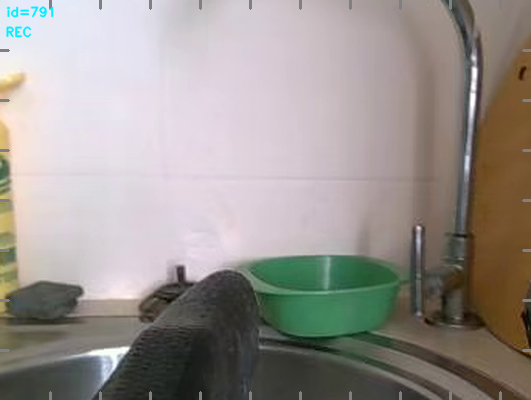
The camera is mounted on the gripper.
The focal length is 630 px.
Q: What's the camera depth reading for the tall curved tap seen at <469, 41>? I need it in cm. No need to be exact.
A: 49
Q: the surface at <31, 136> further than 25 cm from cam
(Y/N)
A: Y
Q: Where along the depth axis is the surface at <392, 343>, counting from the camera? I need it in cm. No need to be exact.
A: 49
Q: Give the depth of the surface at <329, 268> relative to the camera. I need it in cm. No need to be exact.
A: 59
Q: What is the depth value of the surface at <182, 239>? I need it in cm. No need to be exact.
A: 59
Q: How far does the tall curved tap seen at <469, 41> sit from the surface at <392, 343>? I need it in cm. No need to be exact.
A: 25
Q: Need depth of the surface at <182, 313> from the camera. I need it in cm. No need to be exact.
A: 8
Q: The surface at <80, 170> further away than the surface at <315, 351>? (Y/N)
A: Y
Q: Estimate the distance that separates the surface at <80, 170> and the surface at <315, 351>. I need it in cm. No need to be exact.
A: 26
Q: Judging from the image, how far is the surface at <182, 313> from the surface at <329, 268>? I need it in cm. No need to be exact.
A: 51
